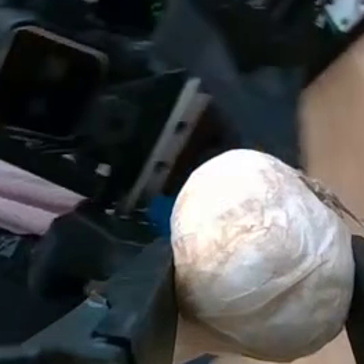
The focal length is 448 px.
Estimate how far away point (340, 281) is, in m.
0.087
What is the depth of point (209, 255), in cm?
8.5
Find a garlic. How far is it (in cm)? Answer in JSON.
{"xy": [263, 254], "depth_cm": 8.3}
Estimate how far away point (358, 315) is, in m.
0.090
